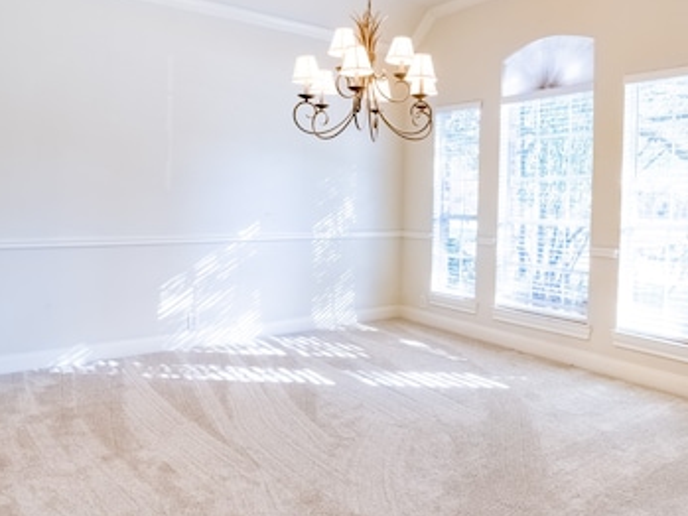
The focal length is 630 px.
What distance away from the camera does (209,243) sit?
522cm

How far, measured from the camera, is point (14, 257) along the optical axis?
4346mm

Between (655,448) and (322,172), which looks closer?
(655,448)

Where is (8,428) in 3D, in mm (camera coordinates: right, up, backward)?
(-1775, -903, -3367)

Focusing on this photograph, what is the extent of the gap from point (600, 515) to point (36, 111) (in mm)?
4173

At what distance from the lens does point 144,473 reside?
9.34 feet

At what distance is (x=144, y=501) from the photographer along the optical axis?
259 centimetres

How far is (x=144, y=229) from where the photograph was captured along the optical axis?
4875 mm

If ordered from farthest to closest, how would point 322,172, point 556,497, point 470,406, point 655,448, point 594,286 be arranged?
point 322,172
point 594,286
point 470,406
point 655,448
point 556,497

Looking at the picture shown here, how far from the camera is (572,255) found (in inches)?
189

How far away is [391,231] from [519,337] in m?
1.82

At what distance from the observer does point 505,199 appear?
17.6 ft

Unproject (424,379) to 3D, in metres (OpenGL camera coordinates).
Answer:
(0.57, -0.85, -4.37)

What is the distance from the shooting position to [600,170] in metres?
4.48

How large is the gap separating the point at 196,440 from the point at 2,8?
3139 millimetres

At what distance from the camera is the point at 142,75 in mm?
4758

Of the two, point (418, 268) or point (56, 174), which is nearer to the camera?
point (56, 174)

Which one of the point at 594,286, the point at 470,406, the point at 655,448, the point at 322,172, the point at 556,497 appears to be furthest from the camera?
the point at 322,172

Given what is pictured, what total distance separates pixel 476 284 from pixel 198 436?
3149 millimetres

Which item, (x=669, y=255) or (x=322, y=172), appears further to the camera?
(x=322, y=172)

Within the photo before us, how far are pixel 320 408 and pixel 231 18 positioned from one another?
328 centimetres

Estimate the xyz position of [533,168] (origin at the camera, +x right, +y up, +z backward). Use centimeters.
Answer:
(157, 74, -512)

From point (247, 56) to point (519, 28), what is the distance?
2.27m
